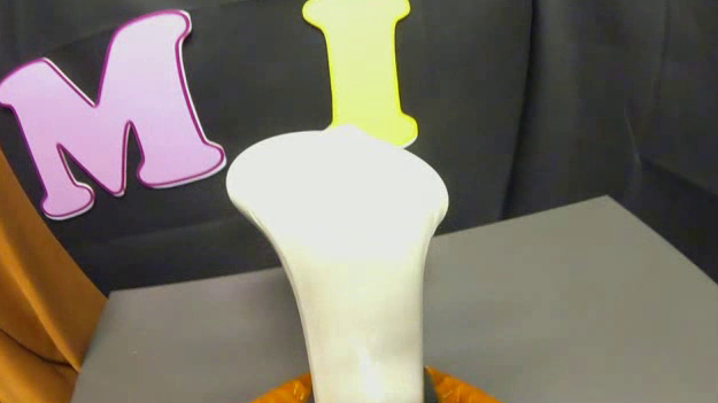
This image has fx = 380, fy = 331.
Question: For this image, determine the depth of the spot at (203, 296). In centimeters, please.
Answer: Depth: 28.7 cm.

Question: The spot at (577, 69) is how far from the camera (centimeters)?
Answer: That's 64.5 cm.

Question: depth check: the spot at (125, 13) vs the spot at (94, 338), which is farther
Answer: The spot at (125, 13) is farther.

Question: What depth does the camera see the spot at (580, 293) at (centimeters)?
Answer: The spot at (580, 293) sits about 24.2 cm away.

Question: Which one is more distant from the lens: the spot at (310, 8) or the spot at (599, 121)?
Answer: I think the spot at (599, 121).

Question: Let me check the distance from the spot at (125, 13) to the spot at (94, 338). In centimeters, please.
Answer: Close to 52.8 cm.

